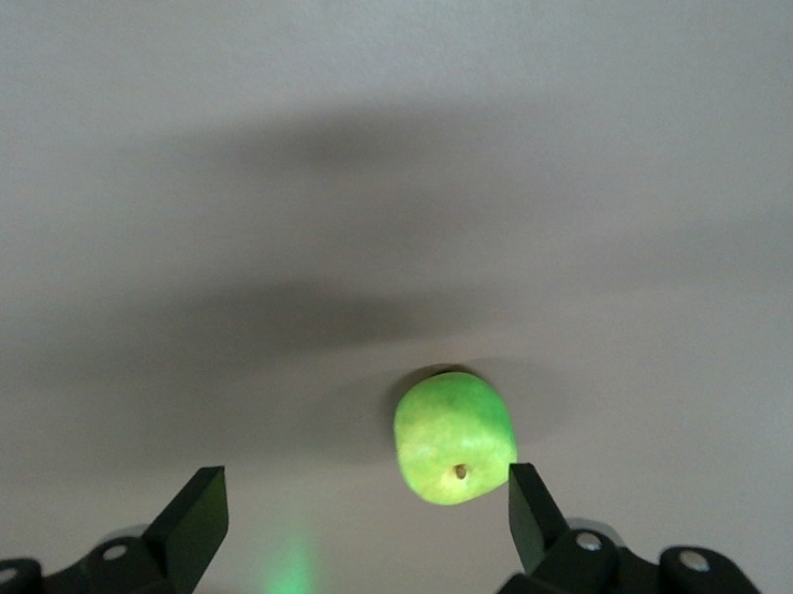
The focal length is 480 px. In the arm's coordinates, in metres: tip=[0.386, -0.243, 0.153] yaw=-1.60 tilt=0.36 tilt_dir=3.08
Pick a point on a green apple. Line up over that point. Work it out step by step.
Green apple: pixel (452, 426)
Spot straight below the gripper: (381, 280)
Offset right in the picture ≈ 0.041 m
Offset up in the picture ≈ -0.068 m
Picture right, in the arm's axes = (cos(yaw), sin(yaw)) = (cos(-1.60), sin(-1.60)) = (-0.029, -1.000)
Picture up, in the arm's axes = (-sin(yaw), cos(yaw)) = (1.000, -0.029)
Move = offset right × picture right + offset up × picture up = 0.041 × (-0.029, -1.000) + (-0.068) × (1.000, -0.029) = (-0.069, -0.039) m
New position = tip + move = (0.386, -0.243) + (-0.069, -0.039) = (0.317, -0.282) m
Distance to move = √((-0.069)² + (-0.039)²) = 0.079 m
Lined up already (within 0.02 m)? 0.079 ≥ 0.02, so no
